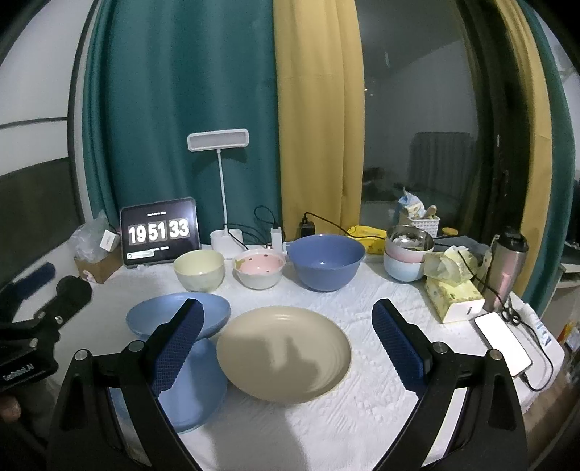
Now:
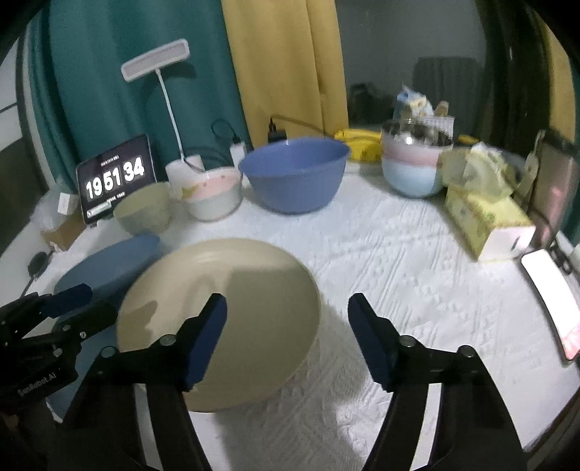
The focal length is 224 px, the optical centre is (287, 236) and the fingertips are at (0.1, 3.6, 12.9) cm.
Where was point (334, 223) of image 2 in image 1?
[349, 299]
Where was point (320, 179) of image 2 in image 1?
[346, 272]
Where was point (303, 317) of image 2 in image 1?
[340, 354]
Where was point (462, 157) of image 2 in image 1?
[438, 257]
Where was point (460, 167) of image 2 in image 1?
[435, 264]
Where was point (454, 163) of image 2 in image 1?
[432, 262]
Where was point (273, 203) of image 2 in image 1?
[310, 283]
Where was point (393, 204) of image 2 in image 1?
[388, 287]
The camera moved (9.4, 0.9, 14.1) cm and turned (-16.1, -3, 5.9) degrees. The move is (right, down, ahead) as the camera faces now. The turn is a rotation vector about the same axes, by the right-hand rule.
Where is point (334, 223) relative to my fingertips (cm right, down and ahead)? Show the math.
Match in image 1: (349, 299)
Lens distortion: too large to triangulate
Depth ~ 30.0 cm
Right of the camera = (x - centre x) * depth / focal length = (334 - 287) * 30.0 / 224 = 6.3 cm
Down from the camera = (y - centre y) * depth / focal length = (223 - 236) * 30.0 / 224 = -1.7 cm
From the fingertips = (right, down, depth) - fingertips = (6.3, -1.7, 30.0) - (0.1, 3.6, 12.9) = (6.2, -5.3, 17.1) cm
Is that point where the fingertips would close? no
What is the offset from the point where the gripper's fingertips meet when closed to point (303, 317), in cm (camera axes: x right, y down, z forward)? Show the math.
Match in image 1: (340, 354)
Lens distortion: too large to triangulate
Depth ~ 17.9 cm
Right of the camera ~ 1.3 cm
Down from the camera ~ 6.8 cm
From the fingertips = (right, down, depth) - fingertips = (1.3, 6.8, 17.9) - (0.1, 3.6, 12.9) = (1.2, 3.2, 5.0) cm
Is that point where the fingertips would close? no
